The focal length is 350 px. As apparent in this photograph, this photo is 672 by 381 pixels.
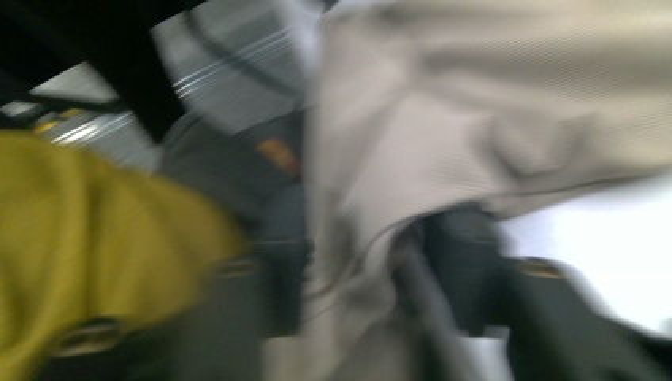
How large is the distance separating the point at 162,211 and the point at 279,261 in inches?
6.34

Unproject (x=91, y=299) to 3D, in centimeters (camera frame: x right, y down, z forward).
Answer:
(-12.3, 5.5, 17.2)

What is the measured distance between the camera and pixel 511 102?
0.13 meters

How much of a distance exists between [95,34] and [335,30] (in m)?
0.28

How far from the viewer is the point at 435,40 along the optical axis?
138 millimetres

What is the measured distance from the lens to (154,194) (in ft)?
0.71

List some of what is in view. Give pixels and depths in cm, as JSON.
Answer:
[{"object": "yellow sleeve", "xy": [87, 238], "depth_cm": 19.0}]

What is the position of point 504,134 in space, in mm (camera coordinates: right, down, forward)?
(58, -19, 118)

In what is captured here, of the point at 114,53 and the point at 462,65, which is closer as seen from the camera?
the point at 462,65

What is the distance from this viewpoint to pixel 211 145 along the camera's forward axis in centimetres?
25.9

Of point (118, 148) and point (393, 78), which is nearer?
point (393, 78)

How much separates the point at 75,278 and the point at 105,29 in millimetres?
241

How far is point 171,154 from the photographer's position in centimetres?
25.9

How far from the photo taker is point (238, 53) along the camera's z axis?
4.382 ft

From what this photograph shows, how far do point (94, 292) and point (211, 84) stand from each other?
1.25 m

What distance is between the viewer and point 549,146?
113 millimetres

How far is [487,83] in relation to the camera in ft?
0.44

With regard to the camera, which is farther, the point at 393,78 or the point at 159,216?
the point at 159,216
